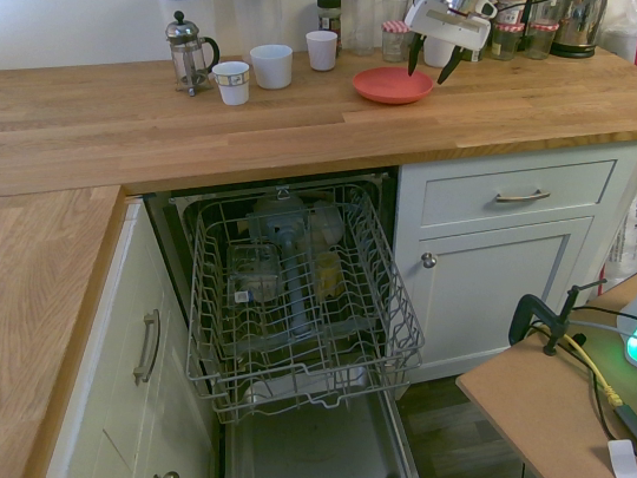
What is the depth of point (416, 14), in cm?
100.6
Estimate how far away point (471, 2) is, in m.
0.992
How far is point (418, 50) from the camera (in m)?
1.063
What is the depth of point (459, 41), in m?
1.065
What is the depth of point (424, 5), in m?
0.997
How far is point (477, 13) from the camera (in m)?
1.025
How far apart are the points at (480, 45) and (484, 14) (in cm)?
7.4
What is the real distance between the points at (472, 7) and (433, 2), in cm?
8.5
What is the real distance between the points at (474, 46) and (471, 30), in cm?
4.1
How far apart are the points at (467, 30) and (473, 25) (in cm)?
1.7
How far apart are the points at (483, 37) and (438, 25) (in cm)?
11.8
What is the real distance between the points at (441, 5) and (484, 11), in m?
0.097
